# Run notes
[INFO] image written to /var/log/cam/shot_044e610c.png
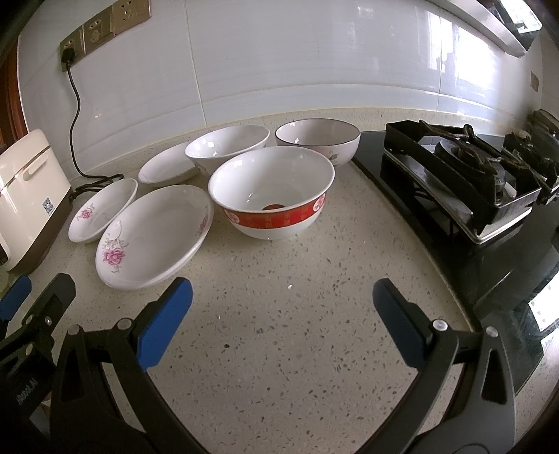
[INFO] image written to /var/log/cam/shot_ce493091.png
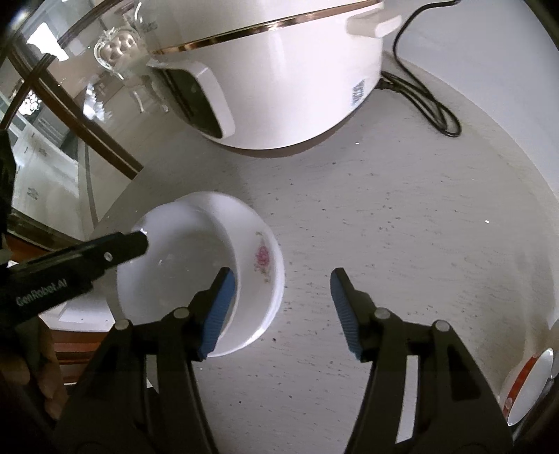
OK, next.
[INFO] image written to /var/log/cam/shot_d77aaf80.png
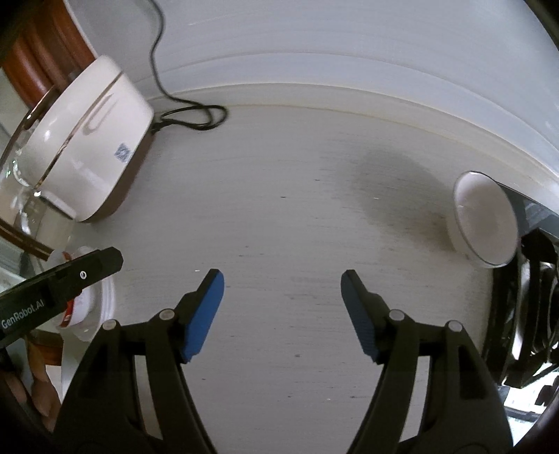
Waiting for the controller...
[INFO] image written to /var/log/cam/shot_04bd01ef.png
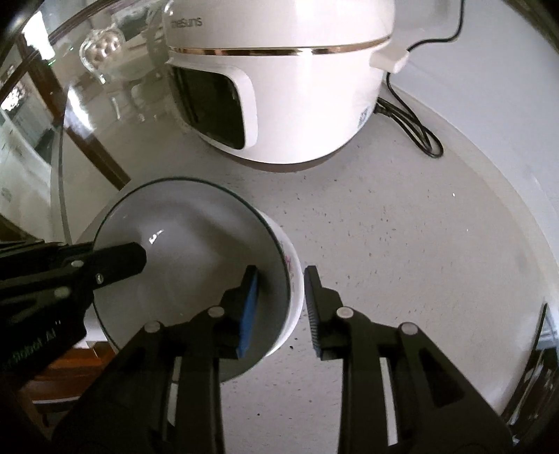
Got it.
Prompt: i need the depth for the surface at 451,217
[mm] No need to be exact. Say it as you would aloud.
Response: Two hundred eight millimetres

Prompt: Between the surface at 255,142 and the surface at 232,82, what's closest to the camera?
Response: The surface at 232,82

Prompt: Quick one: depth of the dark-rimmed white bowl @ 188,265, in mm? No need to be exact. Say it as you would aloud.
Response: One hundred sixty-one millimetres

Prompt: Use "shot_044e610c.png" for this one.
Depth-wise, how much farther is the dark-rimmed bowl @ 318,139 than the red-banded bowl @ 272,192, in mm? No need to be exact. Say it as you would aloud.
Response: Eighty-one millimetres

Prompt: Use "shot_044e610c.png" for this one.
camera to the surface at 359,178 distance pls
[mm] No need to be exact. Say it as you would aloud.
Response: Three hundred forty-seven millimetres

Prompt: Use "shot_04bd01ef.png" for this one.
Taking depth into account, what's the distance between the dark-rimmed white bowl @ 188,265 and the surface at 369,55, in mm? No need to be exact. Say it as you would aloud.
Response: Two hundred twenty-five millimetres

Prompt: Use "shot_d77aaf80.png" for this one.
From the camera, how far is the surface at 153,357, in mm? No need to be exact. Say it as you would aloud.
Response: Fifty-three millimetres

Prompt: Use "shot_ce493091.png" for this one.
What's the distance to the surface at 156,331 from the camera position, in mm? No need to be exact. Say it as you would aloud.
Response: Seventy-one millimetres

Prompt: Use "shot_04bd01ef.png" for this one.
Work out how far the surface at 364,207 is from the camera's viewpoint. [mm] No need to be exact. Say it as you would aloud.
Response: Two hundred eighteen millimetres

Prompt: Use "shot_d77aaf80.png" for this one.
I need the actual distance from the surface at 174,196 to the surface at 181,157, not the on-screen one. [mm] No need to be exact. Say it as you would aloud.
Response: Seventy-two millimetres

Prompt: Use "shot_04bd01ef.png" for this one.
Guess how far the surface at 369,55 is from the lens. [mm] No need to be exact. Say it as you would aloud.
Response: One hundred twenty millimetres

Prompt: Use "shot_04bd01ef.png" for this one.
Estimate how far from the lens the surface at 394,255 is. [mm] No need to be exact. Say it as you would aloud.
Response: One hundred ninety-five millimetres

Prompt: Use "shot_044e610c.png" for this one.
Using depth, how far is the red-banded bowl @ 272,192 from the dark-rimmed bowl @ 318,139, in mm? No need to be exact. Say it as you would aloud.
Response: One hundred sixty-one millimetres

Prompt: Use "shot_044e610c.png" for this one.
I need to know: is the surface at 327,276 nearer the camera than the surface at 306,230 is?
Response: Yes

